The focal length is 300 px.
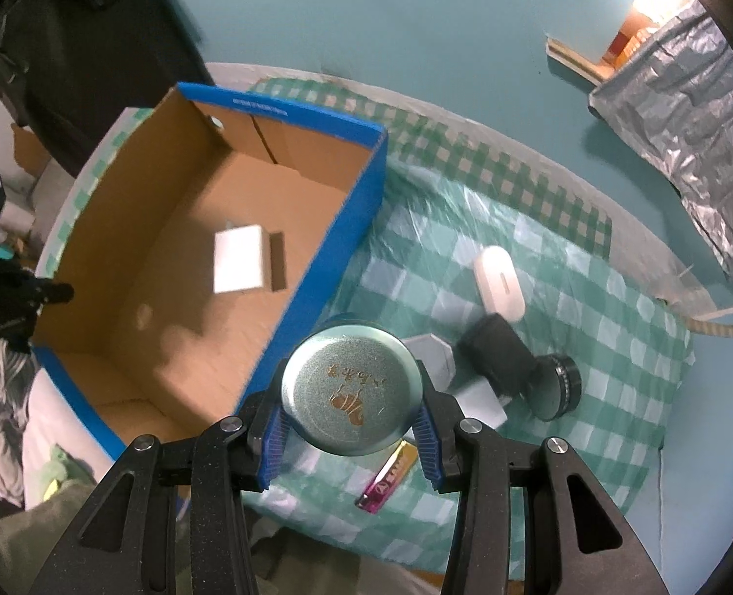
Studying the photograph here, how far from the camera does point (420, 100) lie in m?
0.655

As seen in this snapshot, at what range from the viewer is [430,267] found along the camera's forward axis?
0.279 m

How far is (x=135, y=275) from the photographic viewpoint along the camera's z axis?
0.901 feet

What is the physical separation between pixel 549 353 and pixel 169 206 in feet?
1.456

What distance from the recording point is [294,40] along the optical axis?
1.868 ft

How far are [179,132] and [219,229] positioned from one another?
12.1cm

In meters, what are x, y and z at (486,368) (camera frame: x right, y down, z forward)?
(0.097, 0.057, 0.226)

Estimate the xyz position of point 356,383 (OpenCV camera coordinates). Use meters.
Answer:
(-0.003, 0.028, 0.095)

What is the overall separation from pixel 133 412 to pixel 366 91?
0.858 m

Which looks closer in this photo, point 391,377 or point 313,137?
point 391,377

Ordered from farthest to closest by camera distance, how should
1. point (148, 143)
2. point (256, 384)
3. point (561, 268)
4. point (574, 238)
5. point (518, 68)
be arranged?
1. point (574, 238)
2. point (518, 68)
3. point (561, 268)
4. point (148, 143)
5. point (256, 384)

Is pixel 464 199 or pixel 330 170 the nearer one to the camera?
pixel 330 170

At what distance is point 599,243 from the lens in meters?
0.623

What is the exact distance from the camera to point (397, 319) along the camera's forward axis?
0.887 ft

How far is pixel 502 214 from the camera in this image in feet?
0.945

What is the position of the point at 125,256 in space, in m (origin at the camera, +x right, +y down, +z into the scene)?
(-0.261, -0.044, 0.249)

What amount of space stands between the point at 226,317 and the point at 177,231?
12.2 centimetres

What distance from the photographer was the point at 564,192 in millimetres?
648

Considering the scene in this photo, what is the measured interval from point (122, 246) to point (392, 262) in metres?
0.286

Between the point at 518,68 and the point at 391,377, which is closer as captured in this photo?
the point at 391,377

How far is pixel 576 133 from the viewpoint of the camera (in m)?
0.494

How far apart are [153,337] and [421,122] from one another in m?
0.741

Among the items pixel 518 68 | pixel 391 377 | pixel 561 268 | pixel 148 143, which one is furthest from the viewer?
pixel 518 68
